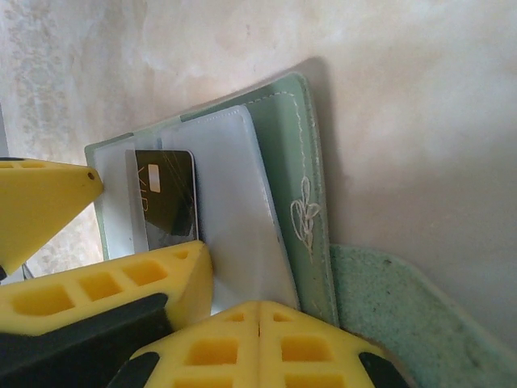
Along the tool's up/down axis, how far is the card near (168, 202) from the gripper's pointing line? up 1.8 cm
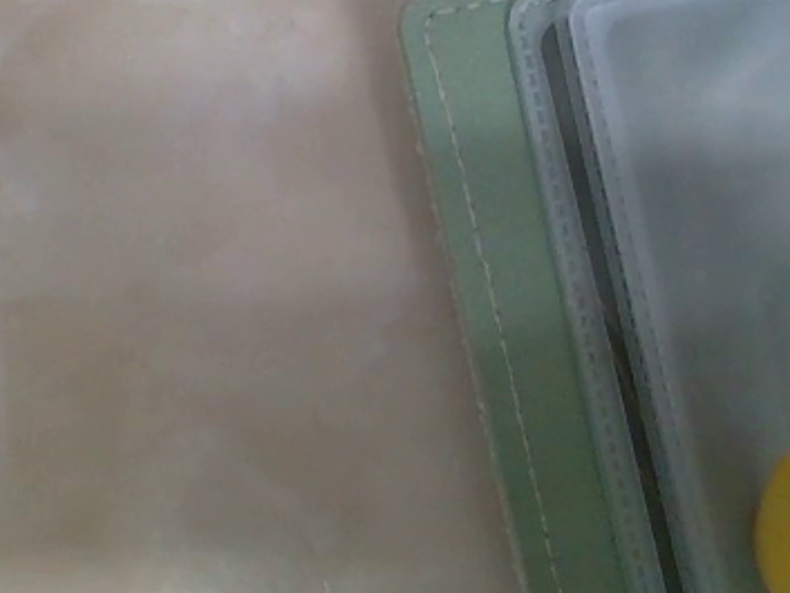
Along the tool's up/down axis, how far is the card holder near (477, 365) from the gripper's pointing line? up 0.5 cm
